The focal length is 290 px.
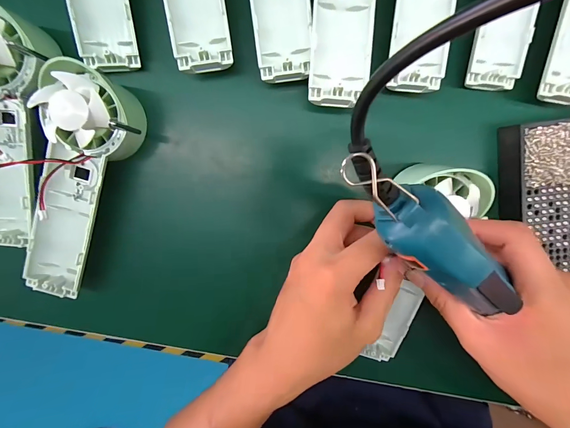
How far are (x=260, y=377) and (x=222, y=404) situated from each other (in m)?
0.054

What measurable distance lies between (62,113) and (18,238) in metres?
0.112

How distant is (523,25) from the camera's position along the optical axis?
0.731 feet

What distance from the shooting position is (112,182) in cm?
23.7

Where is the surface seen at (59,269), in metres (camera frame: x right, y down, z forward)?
(-0.189, 0.047, 0.242)

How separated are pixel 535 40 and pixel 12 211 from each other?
43.6 cm

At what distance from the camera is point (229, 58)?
0.217 metres

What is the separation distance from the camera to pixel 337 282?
18.7 centimetres

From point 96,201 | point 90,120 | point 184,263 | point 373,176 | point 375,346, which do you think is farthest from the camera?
point 184,263

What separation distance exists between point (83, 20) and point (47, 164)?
4.37 inches

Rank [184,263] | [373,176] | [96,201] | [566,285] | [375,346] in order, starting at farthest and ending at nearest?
[184,263]
[375,346]
[96,201]
[566,285]
[373,176]

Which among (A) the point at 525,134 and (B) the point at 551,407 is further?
(A) the point at 525,134

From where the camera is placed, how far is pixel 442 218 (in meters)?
0.132

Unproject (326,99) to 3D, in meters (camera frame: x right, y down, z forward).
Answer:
(0.030, -0.082, 0.209)

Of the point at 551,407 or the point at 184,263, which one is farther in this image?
the point at 184,263

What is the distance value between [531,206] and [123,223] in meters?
0.353

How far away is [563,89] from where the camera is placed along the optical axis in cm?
21.9

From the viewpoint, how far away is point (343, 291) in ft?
0.619

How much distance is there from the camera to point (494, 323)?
0.618 feet

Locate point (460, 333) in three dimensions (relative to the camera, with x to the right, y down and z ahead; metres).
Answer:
(0.124, 0.084, 0.204)

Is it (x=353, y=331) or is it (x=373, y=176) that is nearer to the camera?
(x=373, y=176)

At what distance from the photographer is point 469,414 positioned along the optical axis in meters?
0.381

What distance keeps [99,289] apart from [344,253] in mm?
222
